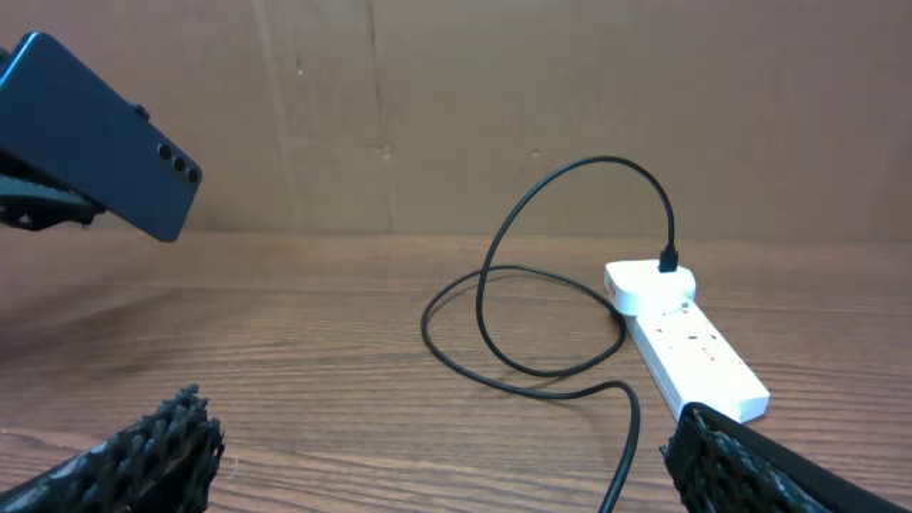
Operator: If a detector's box for the socket landed squarely on the phone, is the box displaced to the left or right of where it belongs?
Robot: left
Operator: Passing an item from the spot of the phone to the spot of the socket, which image direction does it move: left or right?
Robot: right
